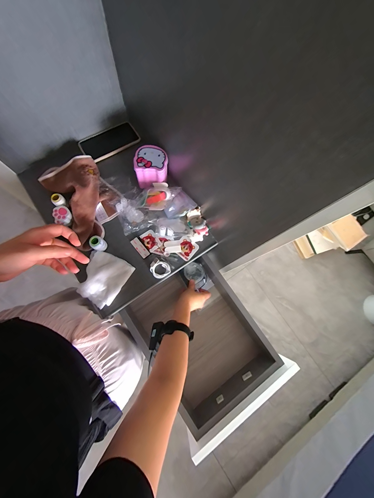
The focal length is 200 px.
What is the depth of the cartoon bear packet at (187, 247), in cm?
55.7
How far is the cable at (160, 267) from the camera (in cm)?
52.8
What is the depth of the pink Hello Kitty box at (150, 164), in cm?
54.1
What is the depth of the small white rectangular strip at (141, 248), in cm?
53.9
